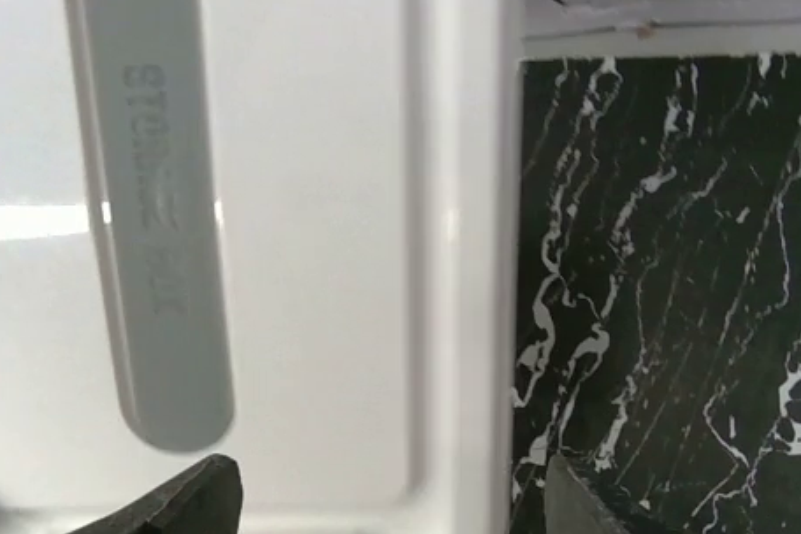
Question: What lateral offset separates the lid at <209, 215> from the gripper's fingertips? Answer in centimetres.
Answer: 5.5 centimetres left

Question: Looking down the gripper's axis, how far ahead of the tips is the lid at <209, 215>? Answer in centimetres.
Answer: approximately 9.8 centimetres

